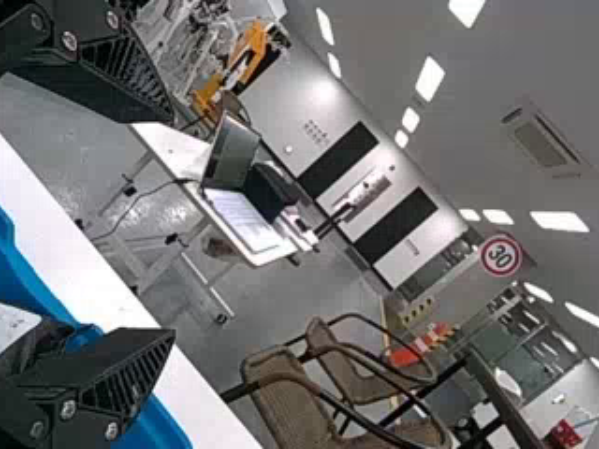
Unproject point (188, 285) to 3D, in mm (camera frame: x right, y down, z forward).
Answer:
(-628, 345, 2340)

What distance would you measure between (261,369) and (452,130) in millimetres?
5254

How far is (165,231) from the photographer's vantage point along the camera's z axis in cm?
263.5

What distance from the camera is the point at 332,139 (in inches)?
347.17

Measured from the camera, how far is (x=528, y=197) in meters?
5.153

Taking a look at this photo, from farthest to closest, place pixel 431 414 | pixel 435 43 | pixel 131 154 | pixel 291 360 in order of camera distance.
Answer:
pixel 435 43, pixel 131 154, pixel 291 360, pixel 431 414

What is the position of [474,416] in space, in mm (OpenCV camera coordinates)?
(2178, 2389, 4933)

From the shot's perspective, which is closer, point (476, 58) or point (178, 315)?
point (178, 315)

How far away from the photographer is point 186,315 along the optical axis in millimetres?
2091

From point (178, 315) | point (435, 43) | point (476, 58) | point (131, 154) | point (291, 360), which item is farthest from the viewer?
point (435, 43)

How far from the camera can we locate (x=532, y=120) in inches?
141.60

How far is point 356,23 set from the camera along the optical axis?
18.788ft

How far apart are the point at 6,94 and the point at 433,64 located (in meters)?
4.070

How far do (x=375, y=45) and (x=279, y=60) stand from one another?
10.764 feet

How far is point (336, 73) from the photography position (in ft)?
27.867

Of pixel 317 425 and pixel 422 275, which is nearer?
pixel 317 425

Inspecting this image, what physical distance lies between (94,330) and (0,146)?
1.098 ft

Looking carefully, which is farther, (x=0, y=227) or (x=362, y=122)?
(x=362, y=122)

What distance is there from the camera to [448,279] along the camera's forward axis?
7749mm

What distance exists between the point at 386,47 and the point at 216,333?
187.20 inches

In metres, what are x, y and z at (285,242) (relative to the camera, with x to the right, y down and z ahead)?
(-0.051, 0.067, 1.550)

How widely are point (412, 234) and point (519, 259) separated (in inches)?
199.58

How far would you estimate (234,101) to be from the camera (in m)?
4.656
